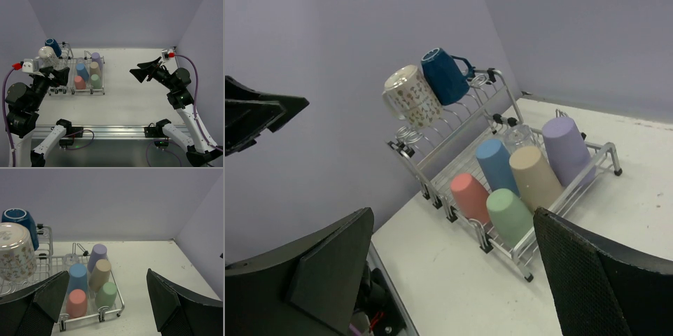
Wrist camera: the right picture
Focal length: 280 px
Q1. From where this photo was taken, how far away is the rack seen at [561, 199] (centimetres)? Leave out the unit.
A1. 49.7

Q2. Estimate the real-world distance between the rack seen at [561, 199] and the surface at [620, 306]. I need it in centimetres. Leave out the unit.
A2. 45.3

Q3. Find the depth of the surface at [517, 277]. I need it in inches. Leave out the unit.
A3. 21.2

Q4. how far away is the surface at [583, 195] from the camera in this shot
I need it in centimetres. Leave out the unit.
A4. 58.7

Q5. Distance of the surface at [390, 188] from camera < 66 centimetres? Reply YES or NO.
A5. NO

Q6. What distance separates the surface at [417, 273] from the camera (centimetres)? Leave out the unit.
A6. 67.0

